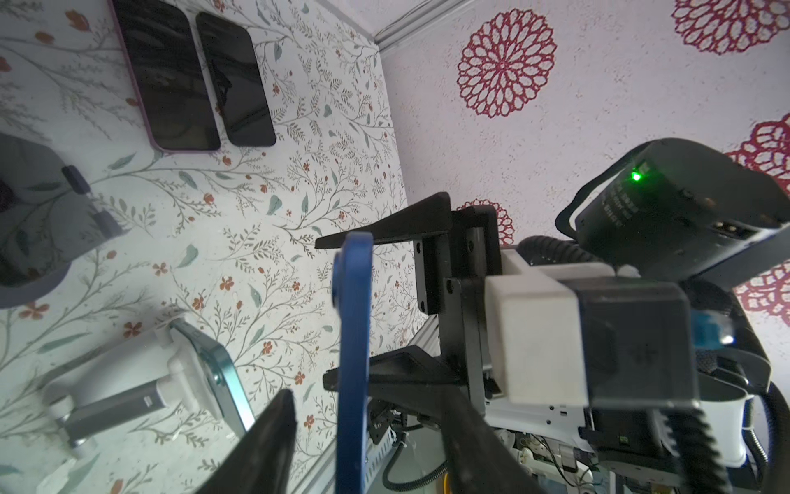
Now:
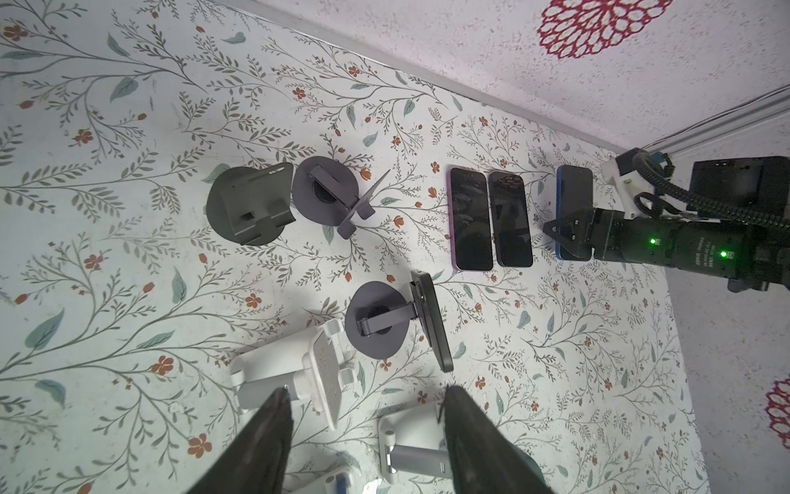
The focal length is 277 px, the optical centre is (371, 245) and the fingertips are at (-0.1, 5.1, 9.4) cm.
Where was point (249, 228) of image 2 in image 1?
out of view
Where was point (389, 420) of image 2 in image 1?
[61, 383]
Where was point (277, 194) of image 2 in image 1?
out of view
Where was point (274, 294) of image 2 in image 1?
out of view
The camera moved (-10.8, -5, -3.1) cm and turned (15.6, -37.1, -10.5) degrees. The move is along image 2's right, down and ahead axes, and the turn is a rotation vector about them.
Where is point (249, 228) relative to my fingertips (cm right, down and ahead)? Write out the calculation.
Same point in image 1: out of view, so can't triangulate
Depth by eye: about 26.5 cm
Right of the camera = (x - centre x) * depth / focal length = (249 - 371) * 26.5 / 277 = -11.7 cm
Down from the camera = (y - centre y) * depth / focal length = (228 - 245) * 26.5 / 277 = -1.6 cm
Offset = (right, down, depth) - fingertips = (-11.7, -1.6, 26.5) - (-0.1, 5.1, 9.4) = (-11.6, -6.7, 17.1) cm
Would closing now pinch that exact spot? no
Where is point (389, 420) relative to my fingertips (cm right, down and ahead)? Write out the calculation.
Same point in image 1: (61, 383)
Lens distortion: small
Without the rotation = (61, 383) rotated by (-15.6, 37.1, 10.5) degrees = (282, 385)
Shift in x = 282 - 389 = -107 px
Pixels from centre = 282 - 371 = -89 px
Depth = (focal length * move right - pixels from centre * move ahead) / shift = (277 * (-10.8) - (-89) * (-3.1)) / (-107) = (-2991.6 - 275.9) / (-107) = -3267.5 / (-107) = 30.5 cm
Right of the camera: about 2.0 cm
Down from the camera: about 18.1 cm
Offset = (right, down, depth) - fingertips = (2.0, 18.1, 30.5) - (-0.1, 5.1, 9.4) = (2.1, 13.0, 21.1) cm
Would closing now pinch that exact spot? no
